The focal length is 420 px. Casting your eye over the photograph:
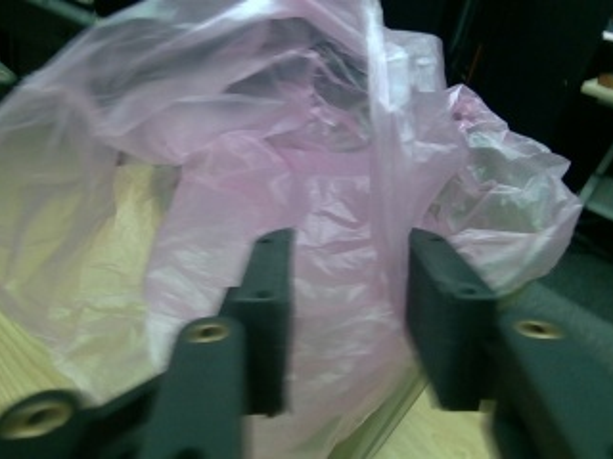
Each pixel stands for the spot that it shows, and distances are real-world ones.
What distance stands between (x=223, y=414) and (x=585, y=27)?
5.582 ft

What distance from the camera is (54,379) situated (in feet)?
1.040

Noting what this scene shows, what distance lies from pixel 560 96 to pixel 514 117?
218 mm

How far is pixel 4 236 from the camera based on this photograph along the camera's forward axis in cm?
16.5

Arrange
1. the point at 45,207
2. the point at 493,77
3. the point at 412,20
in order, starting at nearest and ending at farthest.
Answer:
1. the point at 45,207
2. the point at 412,20
3. the point at 493,77

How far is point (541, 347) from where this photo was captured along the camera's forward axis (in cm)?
6.2

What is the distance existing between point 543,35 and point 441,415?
159.0 centimetres

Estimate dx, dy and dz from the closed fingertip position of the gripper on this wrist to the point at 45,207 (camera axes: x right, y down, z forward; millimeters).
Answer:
(-113, -15, 51)

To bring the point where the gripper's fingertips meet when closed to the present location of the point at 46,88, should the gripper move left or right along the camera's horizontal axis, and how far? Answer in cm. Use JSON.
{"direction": "left", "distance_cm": 9.5}

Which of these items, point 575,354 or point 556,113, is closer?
point 575,354

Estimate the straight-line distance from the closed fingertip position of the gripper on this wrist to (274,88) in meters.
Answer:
0.065

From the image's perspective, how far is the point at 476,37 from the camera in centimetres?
180.5

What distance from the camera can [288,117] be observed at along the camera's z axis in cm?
14.1

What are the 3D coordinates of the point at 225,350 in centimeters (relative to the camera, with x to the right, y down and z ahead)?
(-1.2, 1.8, 6.1)

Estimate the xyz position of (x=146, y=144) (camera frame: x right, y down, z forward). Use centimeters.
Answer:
(-5.7, -3.0, 14.9)

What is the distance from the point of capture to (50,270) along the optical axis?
0.564ft

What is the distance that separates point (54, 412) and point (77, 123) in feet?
0.386

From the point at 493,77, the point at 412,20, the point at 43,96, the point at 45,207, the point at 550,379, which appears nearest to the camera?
the point at 550,379

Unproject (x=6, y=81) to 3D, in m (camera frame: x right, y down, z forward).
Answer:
(-0.101, -0.050, 0.140)

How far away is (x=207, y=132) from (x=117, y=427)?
0.352 ft

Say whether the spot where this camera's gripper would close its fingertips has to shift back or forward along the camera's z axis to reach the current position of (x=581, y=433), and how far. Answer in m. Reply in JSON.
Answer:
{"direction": "back", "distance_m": 0.065}

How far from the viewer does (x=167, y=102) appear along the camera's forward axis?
14.4cm

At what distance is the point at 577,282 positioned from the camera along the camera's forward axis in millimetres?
1653

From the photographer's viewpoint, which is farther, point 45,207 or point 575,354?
point 45,207

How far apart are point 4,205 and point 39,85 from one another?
52mm

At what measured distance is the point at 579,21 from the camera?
4.395ft

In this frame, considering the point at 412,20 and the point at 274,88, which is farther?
the point at 412,20
